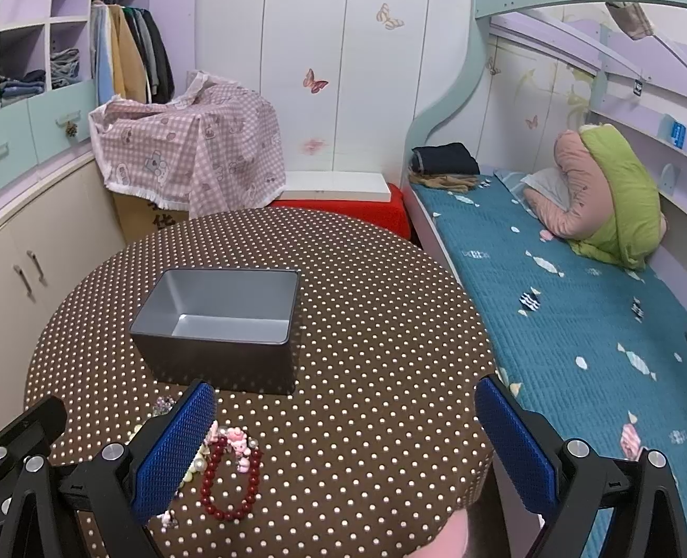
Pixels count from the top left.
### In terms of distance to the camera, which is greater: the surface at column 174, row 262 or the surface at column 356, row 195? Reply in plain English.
Looking at the surface at column 174, row 262 and the surface at column 356, row 195, the one further back is the surface at column 356, row 195.

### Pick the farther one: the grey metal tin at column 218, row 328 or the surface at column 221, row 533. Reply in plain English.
Of the grey metal tin at column 218, row 328 and the surface at column 221, row 533, the more remote from the camera is the grey metal tin at column 218, row 328.

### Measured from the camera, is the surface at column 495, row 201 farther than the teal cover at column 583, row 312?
yes

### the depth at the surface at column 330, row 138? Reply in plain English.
Judging by eye, the surface at column 330, row 138 is 163.1 cm from the camera.

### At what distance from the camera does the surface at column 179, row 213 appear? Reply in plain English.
The surface at column 179, row 213 is at a depth of 105.2 cm.

